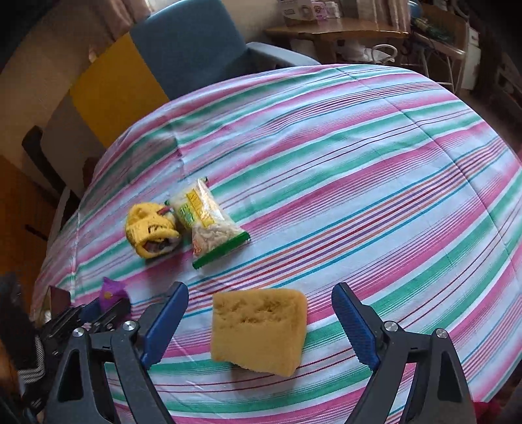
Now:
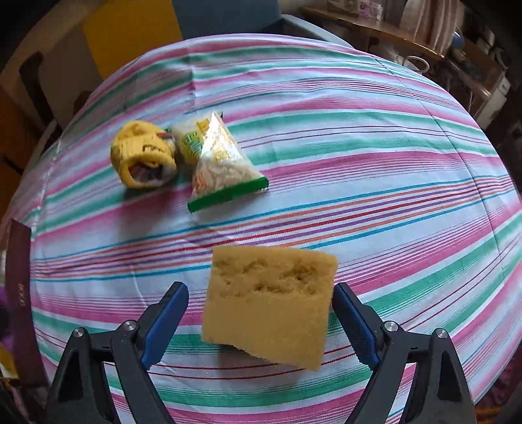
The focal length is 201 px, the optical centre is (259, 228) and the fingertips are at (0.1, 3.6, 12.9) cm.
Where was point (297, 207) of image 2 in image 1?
[274, 250]
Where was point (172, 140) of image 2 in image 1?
[171, 212]
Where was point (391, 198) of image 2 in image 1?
[360, 219]
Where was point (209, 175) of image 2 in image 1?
[202, 240]
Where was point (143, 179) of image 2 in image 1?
[156, 250]
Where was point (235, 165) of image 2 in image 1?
[220, 228]
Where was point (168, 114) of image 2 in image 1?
[165, 184]
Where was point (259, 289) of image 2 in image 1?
[243, 321]
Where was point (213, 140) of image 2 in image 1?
[200, 209]
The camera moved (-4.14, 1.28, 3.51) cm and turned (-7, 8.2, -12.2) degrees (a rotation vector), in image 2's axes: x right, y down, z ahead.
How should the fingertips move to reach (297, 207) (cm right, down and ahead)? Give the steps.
Match in image 1: (274, 250)
Lens distortion: small
Corrected for the turn = (274, 250) rotated by (7, -8.2, 12.2) degrees = (243, 225)
Parallax in x = 243 - 297 = -54 px
Pixels from centre = 243 - 259 = -16 px
Depth = (focal length · move right - pixels from centre · move ahead) / parallax = (201 · (-4.14) - (-16) · 3.51) / (-54) = (-832.14 - (-56.16)) / (-54) = -775.98 / (-54) = 14.4 cm
Right of the camera = (x - centre x) · depth / focal length = (297 - 259) · 14.4 / 201 = 2.7 cm
Down from the camera = (y - centre y) · depth / focal length = (207 - 228) · 14.4 / 201 = -1.5 cm
From the fingertips = (right, down, depth) - fingertips = (2.7, -1.5, 14.4) - (0.1, 3.6, 12.9) = (2.6, -5.1, 1.5) cm
If I closed now, would that point be between the fingertips? no
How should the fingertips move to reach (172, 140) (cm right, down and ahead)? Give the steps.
Match in image 1: (171, 212)
Lens distortion: too large to triangulate
Depth ≈ 15.8 cm
Right of the camera ≈ -7.9 cm
Down from the camera ≈ -8.0 cm
From the fingertips = (right, down, depth) - fingertips = (-7.9, -8.0, 15.8) - (0.1, 3.6, 12.9) = (-8.0, -11.6, 2.9) cm
If I closed now, would that point be between the fingertips? no
